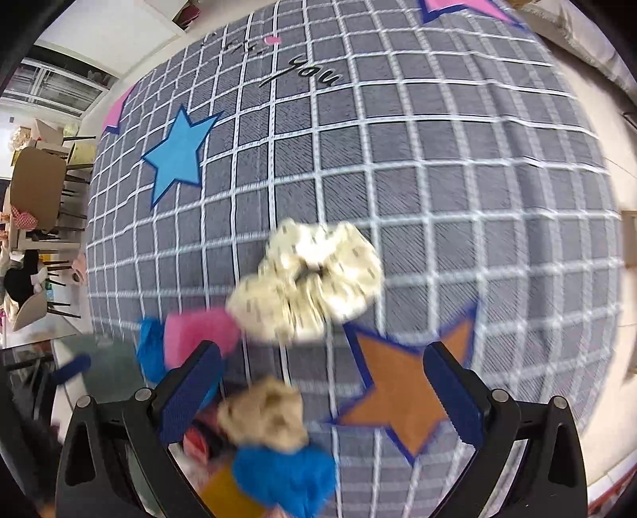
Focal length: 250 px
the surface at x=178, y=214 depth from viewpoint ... 9 inches.
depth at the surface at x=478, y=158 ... 6 inches.
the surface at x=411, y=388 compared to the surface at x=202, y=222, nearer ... The surface at x=411, y=388.
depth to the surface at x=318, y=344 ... 7 inches.
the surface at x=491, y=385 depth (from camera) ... 6 inches.
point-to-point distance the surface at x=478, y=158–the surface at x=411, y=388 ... 7 inches.
